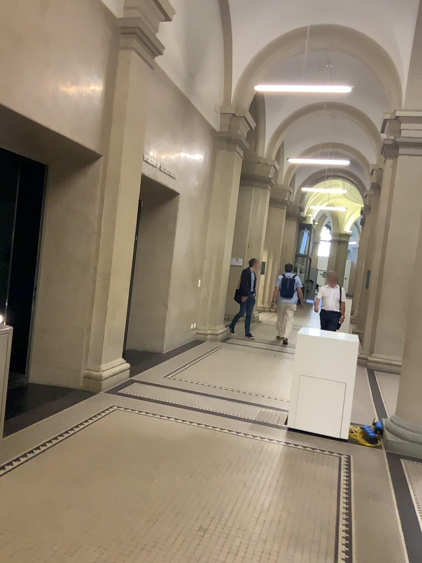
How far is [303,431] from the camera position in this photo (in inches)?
183

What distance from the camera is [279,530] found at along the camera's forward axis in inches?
113

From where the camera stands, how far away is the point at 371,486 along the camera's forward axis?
3.60m

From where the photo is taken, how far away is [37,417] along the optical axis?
422 centimetres

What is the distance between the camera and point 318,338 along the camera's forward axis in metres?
4.73

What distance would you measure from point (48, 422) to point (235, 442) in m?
1.68

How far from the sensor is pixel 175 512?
116 inches

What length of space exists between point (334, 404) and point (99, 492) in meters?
2.54

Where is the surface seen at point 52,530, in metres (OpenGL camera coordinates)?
(-0.88, -1.43, -2.62)

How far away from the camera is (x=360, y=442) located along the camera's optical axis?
14.9 ft

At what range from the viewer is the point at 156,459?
368 cm

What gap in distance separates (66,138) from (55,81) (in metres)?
0.53

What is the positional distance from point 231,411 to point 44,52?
390 cm

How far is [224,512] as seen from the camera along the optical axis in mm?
3014

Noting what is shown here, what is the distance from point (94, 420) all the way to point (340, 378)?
94.9 inches

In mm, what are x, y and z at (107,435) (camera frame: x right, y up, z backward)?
(-885, -1382, -4035)

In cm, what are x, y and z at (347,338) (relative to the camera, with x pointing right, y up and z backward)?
(137, -63, -468)
